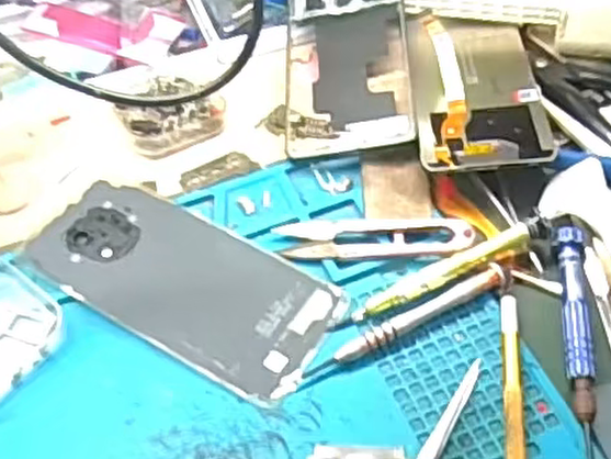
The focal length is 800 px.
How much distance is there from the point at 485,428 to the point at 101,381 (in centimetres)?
17.8

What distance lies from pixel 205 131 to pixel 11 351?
0.556 ft

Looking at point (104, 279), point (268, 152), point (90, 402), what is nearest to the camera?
point (90, 402)

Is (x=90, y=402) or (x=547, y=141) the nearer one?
(x=90, y=402)

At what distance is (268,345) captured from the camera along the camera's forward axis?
38.5 centimetres

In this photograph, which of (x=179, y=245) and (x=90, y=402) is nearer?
(x=90, y=402)

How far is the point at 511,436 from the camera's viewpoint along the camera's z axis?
1.127ft

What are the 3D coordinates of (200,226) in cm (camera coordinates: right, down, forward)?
(-5.6, -0.1, 43.1)

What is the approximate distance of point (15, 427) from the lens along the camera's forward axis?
36.7cm

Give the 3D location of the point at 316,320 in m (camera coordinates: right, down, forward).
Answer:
(0.006, 0.045, 0.393)

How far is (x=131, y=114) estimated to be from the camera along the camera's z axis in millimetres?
492

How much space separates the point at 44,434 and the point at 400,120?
243mm

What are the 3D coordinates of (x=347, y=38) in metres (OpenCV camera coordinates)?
(0.027, -0.120, 0.507)

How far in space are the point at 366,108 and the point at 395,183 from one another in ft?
0.241

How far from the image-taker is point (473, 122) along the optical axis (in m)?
0.445

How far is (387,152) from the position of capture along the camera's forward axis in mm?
452

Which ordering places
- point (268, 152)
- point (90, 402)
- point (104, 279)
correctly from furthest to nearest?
point (268, 152), point (104, 279), point (90, 402)

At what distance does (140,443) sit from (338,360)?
0.096 meters

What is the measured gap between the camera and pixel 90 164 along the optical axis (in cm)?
47.9

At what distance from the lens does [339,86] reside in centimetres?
50.0

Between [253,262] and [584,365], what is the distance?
0.558ft

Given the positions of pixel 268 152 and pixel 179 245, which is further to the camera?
pixel 268 152

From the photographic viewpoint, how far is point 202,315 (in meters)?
0.398
